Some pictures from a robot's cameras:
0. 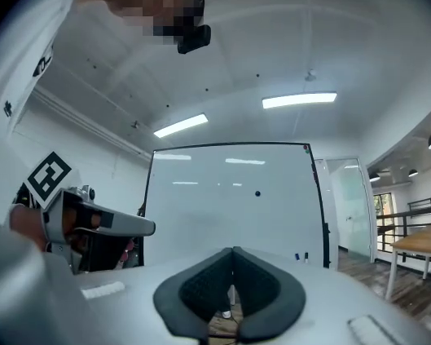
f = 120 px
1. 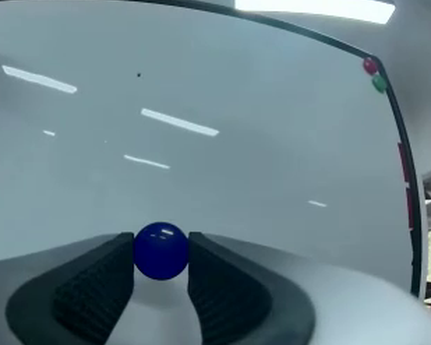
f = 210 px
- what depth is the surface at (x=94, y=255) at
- 0.081 m.
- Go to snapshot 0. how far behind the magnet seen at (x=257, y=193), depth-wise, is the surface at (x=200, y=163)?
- 0.132 m.
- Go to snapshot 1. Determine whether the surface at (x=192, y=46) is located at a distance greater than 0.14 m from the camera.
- Yes.
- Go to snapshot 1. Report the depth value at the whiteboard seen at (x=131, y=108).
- 0.188 m.
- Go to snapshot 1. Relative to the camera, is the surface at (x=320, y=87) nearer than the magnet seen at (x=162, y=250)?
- No.
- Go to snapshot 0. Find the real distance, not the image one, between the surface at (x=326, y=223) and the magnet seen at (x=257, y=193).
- 0.471 m.
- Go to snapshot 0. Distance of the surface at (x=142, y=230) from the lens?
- 0.147 m.
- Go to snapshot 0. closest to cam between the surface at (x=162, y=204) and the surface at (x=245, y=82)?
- The surface at (x=162, y=204).
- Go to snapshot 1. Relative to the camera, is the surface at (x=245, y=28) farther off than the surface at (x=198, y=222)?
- Yes.
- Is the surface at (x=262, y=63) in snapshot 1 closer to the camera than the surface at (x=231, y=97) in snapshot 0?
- Yes.
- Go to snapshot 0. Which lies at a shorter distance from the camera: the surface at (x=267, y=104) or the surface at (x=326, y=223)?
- The surface at (x=326, y=223).
